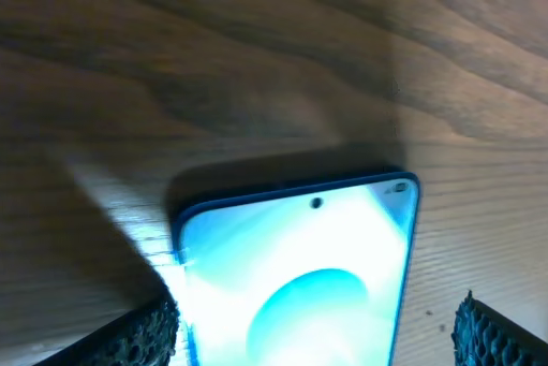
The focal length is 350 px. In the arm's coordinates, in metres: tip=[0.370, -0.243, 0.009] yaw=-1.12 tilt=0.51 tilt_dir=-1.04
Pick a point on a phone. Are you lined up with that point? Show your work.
Phone: at (294, 252)
Going straight down, the gripper lands at: (295, 292)
Gap right in the image ≈ -0.001 m
Gap up in the image ≈ 0.015 m
Image right, in the arm's axes = (cos(yaw), sin(yaw)) = (cos(-1.12), sin(-1.12)) = (0.436, -0.900)
Image up, in the arm's axes = (-sin(yaw), cos(yaw)) = (0.900, 0.436)
Move = gap right · image right + gap up · image up = -0.001 · (0.436, -0.900) + 0.015 · (0.900, 0.436) = (0.013, 0.007) m
New position = tip + move = (0.370, -0.243) + (0.013, 0.007) = (0.383, -0.236) m
Distance to move = √(0.013² + 0.007²) = 0.015 m
Lined up (within 0.02 m)? 0.015 < 0.02, so yes
